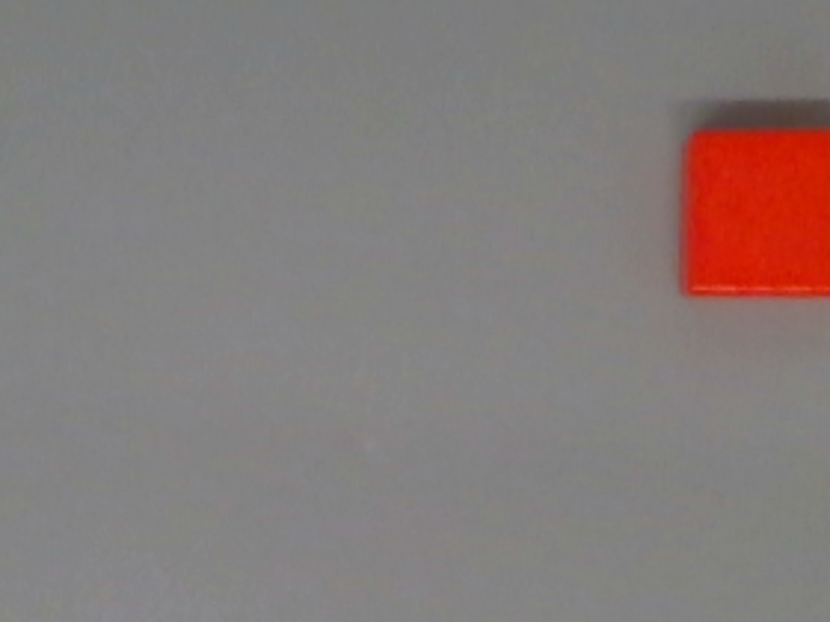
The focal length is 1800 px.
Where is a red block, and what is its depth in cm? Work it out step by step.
Location: (769, 226)
Endpoints: (770, 131), (770, 294)
Span in pixels = 294 - 131 = 163 px
True span ≈ 4.4 cm
Depth = focal length × true span / span in pixels = 1800 × 4.4 / 163 = 48.6 cm
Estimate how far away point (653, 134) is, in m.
0.505
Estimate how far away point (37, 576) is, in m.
0.507
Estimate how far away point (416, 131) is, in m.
0.508
